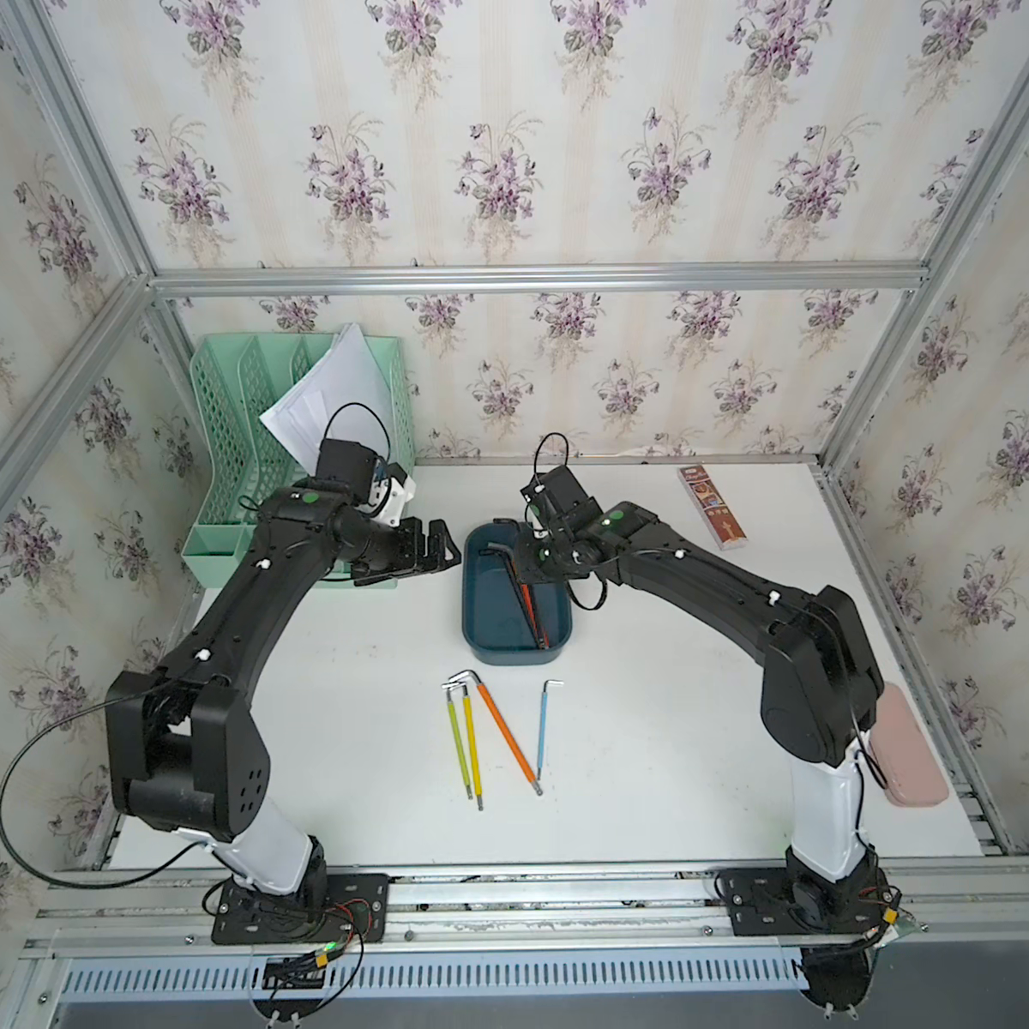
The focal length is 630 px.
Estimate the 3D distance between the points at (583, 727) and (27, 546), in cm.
74.8
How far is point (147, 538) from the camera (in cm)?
99.1
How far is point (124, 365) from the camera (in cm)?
86.1
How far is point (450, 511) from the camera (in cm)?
128.3
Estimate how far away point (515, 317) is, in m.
1.053
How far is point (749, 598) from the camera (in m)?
0.545
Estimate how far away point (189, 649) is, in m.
0.469
